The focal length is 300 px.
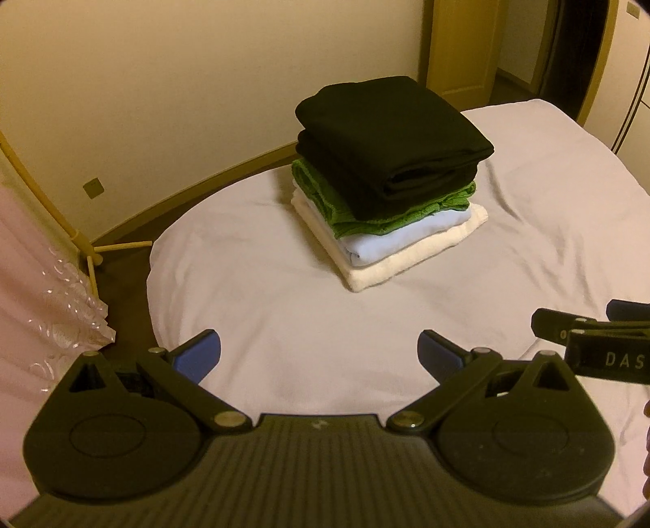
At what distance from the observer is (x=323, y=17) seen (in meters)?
1.038

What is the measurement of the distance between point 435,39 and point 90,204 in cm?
196.1

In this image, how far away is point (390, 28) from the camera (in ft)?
3.999

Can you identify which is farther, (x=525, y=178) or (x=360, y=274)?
(x=525, y=178)

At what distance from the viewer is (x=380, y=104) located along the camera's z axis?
412mm

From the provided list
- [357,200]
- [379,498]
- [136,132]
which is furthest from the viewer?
[136,132]

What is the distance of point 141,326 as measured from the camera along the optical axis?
1.005 m

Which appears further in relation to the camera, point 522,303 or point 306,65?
point 306,65

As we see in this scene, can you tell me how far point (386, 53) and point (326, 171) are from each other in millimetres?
1410

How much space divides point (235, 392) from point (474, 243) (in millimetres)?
461

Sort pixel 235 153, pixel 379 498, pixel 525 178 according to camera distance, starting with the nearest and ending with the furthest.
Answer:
pixel 379 498 < pixel 525 178 < pixel 235 153

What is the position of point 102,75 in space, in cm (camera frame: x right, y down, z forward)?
(-80.2, -67.5, 74.7)

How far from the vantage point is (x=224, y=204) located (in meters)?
0.550

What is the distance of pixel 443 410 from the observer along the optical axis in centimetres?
6.2

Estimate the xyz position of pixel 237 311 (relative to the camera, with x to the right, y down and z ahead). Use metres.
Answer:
(-0.121, 0.082, 0.436)

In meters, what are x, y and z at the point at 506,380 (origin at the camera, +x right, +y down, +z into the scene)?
(0.061, 0.040, 0.077)

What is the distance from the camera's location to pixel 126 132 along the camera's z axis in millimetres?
977

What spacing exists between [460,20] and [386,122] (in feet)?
5.337

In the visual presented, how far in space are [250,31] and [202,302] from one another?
3.669 feet

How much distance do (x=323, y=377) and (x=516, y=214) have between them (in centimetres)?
47.5

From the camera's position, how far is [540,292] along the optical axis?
422 millimetres

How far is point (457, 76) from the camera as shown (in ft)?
5.081
